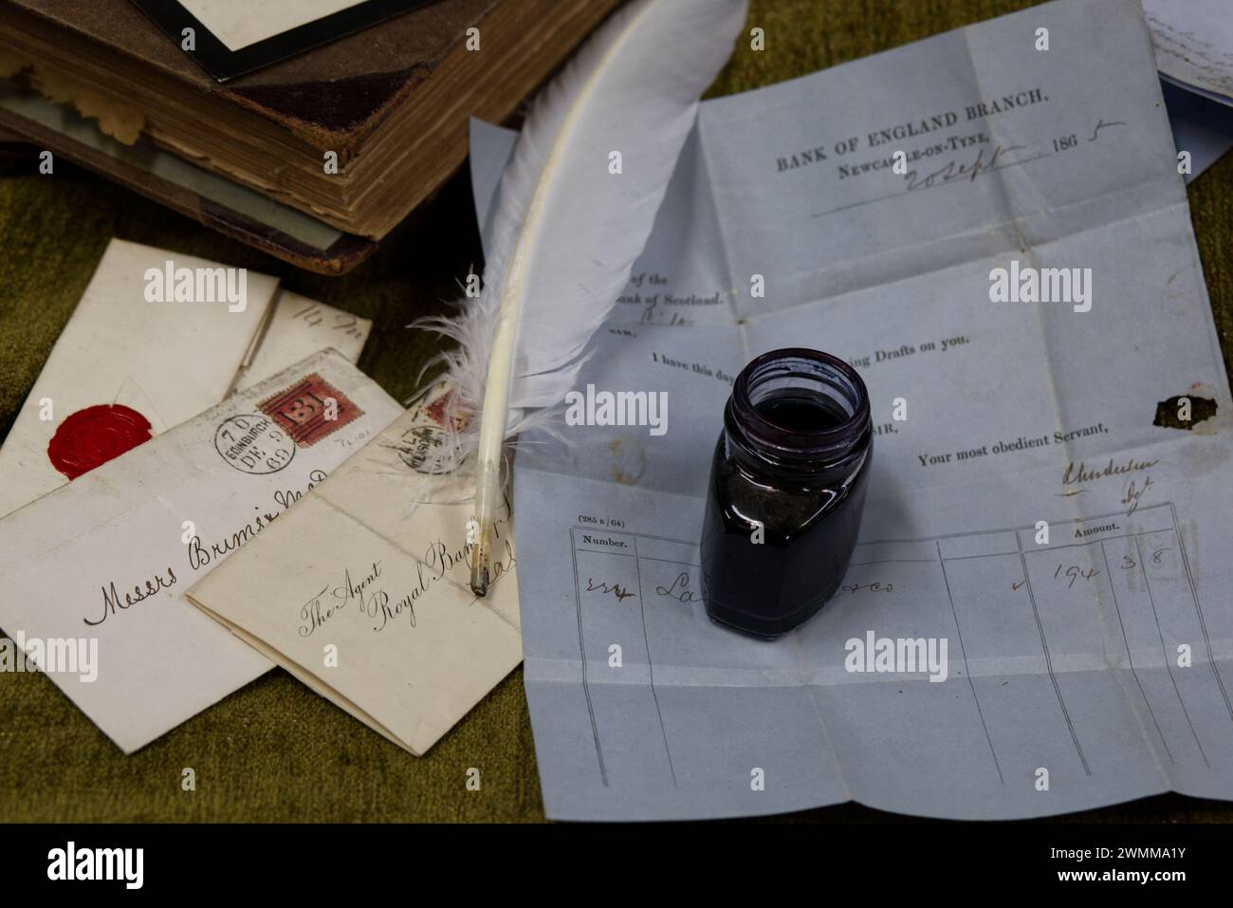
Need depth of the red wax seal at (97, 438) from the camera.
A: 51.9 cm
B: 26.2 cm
A: 51.9 cm

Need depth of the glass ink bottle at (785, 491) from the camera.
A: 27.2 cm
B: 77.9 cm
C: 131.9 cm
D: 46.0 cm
D: 46.0 cm

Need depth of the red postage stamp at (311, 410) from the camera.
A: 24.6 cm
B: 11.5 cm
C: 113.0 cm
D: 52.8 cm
D: 52.8 cm

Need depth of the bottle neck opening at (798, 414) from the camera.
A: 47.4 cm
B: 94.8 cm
A: 47.4 cm

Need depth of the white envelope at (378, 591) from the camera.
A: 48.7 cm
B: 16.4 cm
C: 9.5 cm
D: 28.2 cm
A: 48.7 cm

